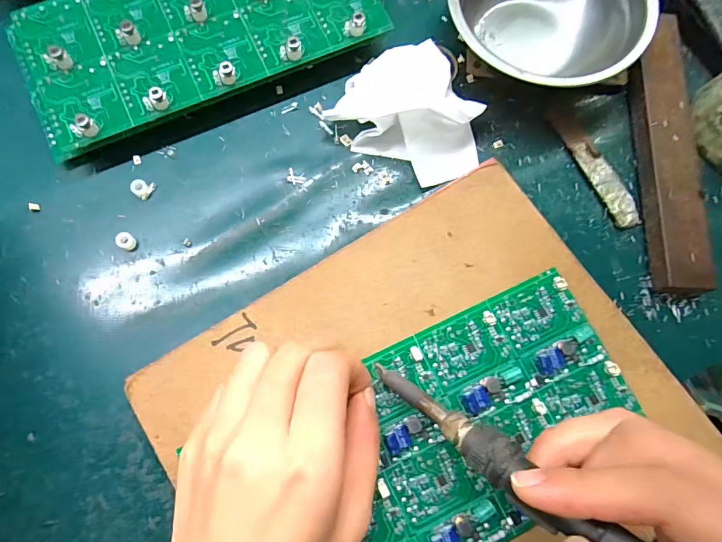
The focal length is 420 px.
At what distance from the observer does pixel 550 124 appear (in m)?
0.303

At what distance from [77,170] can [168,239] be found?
7.8 centimetres

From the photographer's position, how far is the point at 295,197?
0.890 feet

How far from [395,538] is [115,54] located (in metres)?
0.324

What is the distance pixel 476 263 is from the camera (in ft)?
0.838

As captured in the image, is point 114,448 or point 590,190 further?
point 590,190

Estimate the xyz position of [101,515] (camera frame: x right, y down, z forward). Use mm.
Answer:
(-142, 133, 220)

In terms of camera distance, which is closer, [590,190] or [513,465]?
[513,465]

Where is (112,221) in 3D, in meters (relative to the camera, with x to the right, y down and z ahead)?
(-0.158, -0.031, 0.257)

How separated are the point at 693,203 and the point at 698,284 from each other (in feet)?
0.182

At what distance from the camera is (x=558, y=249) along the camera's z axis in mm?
263

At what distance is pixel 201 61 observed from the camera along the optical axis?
0.863 feet

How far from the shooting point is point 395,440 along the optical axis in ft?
0.691

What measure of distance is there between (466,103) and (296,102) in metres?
0.113

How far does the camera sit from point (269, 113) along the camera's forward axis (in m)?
0.284

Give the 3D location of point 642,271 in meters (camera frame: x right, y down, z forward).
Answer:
(0.178, 0.000, 0.284)

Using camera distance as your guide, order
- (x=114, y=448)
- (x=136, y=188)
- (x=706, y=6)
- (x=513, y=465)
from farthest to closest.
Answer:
(x=706, y=6) → (x=136, y=188) → (x=114, y=448) → (x=513, y=465)

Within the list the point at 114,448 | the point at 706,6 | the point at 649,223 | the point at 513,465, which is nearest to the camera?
the point at 513,465

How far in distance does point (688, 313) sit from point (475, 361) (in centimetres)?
15.1

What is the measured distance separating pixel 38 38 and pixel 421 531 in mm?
365

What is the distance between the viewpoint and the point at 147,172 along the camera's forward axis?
0.875 ft

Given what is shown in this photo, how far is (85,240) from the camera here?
0.253 meters

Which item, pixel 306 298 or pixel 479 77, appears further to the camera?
pixel 479 77
